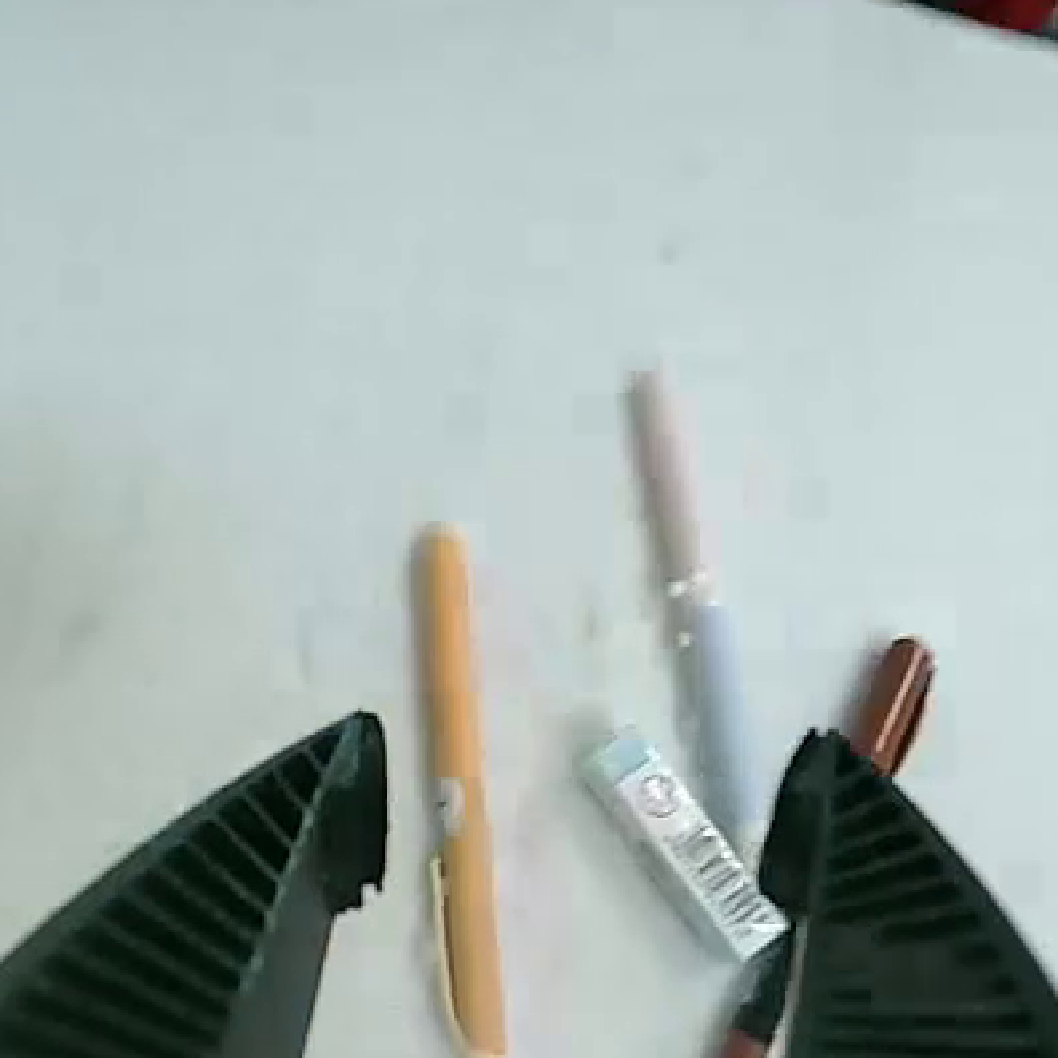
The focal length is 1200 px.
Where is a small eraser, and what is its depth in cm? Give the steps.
Position in the image: (679, 848)
Edge pixels: (601, 743), (766, 957)
Apparent span = sqrt((766 - 601)**2 + (957 - 743)**2) = 270 px
Physical span ~ 6.7 cm
Depth = focal length * physical span / apparent span = 1200 * 6.7 / 270 = 29.8 cm
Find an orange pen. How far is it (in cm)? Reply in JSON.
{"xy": [458, 794], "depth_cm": 30.1}
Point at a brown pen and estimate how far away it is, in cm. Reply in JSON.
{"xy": [891, 706], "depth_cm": 32.9}
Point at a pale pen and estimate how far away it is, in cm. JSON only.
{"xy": [685, 594], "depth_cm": 33.5}
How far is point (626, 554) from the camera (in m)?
0.338
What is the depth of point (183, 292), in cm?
34.2
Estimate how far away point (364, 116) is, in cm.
37.2
